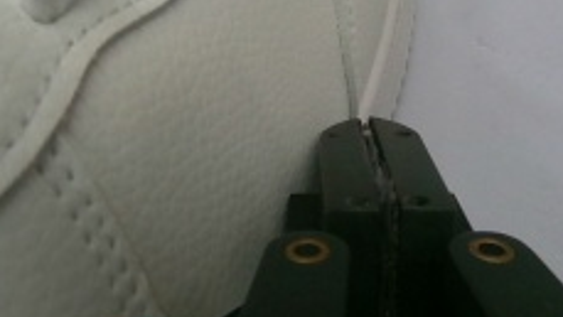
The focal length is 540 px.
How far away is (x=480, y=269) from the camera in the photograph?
66 mm

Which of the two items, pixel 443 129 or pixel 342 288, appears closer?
pixel 342 288

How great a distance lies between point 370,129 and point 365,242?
0.134ft

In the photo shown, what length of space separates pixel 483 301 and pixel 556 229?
0.273 ft

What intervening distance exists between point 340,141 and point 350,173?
0.042ft

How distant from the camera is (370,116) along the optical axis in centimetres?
12.4

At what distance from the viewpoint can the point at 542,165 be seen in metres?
0.14

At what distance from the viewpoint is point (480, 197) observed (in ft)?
0.45

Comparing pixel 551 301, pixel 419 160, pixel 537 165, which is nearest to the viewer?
pixel 551 301

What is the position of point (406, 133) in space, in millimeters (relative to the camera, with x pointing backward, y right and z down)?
(-102, 24, -5)

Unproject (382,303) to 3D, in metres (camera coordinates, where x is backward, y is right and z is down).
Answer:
(-0.081, 0.015, 0.022)

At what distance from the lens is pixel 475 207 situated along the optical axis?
0.447 ft

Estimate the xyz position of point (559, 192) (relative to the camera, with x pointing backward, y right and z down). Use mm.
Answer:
(-133, 72, 9)

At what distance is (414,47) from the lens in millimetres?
156

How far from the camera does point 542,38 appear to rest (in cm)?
14.9

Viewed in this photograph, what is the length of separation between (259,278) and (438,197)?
0.099 feet

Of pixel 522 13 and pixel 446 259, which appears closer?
pixel 446 259

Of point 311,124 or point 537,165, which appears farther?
point 537,165

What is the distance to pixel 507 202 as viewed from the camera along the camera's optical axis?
13.5 cm

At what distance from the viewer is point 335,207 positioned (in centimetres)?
7.8

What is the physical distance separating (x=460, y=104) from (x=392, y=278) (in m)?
0.08

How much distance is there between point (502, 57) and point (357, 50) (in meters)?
0.05

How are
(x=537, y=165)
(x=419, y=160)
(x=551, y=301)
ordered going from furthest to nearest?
1. (x=537, y=165)
2. (x=419, y=160)
3. (x=551, y=301)
